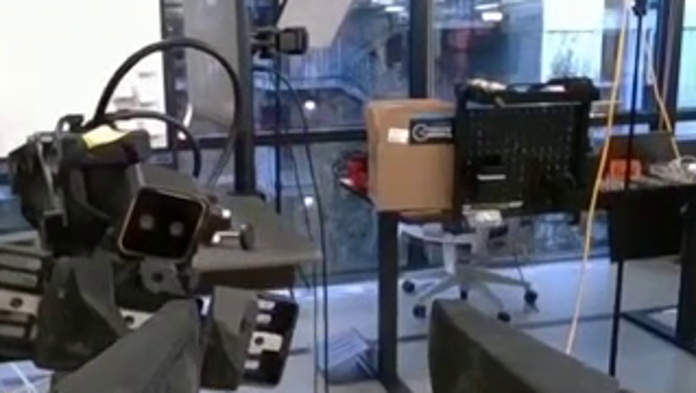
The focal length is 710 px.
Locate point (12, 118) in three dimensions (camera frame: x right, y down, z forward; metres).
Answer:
(-1.474, -0.341, 2.938)

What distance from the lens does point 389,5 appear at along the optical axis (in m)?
3.716

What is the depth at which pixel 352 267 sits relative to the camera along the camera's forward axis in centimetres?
379.0

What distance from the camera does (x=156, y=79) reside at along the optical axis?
3092 millimetres

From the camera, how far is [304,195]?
12.149 feet

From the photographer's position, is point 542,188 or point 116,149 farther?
point 542,188

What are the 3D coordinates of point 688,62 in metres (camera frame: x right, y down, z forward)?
(1.953, -0.777, 4.377)

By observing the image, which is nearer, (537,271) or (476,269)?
(476,269)

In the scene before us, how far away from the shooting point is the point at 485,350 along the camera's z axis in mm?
88

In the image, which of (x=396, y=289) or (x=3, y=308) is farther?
(x=396, y=289)

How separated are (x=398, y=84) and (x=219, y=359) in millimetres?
3513

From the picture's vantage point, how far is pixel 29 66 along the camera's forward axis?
2935 millimetres

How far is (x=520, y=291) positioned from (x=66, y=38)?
2535 millimetres

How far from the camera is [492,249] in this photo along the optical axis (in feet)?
11.982

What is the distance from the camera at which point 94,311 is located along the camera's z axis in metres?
0.333

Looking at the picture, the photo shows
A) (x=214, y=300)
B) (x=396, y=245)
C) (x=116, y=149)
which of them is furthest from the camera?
(x=396, y=245)

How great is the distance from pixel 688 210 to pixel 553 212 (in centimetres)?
95.7

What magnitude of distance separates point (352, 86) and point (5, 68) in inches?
67.04

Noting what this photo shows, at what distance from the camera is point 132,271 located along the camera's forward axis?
0.399 meters

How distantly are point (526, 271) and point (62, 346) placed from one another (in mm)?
3792

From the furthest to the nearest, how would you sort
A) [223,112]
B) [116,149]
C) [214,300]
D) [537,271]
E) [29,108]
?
[537,271], [29,108], [223,112], [116,149], [214,300]

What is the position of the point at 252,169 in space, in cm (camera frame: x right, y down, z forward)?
(-21.7, -6.0, 156.1)

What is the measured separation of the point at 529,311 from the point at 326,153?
127.2 centimetres
